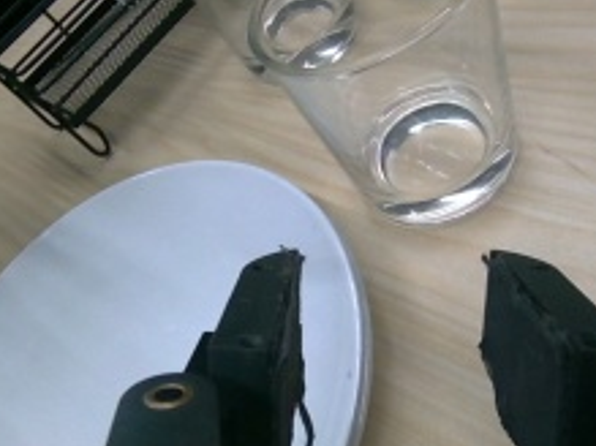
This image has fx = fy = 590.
What's the z-distance of the spot at pixel [232, 213] from the camera?
A) 25 cm
B) 44 cm
C) 77 cm
D) 135 cm
A) 25 cm
Depth of the spot at pixel [265, 409] from the viewer?
A) 7 cm
B) 3 cm
A) 7 cm
How far back from the lens is the spot at pixel [385, 107]?
A) 17 cm
B) 29 cm
C) 92 cm
D) 52 cm
A) 17 cm
What's the camera depth reading for the spot at pixel [292, 148]?
A) 17 cm
B) 28 cm
B) 28 cm
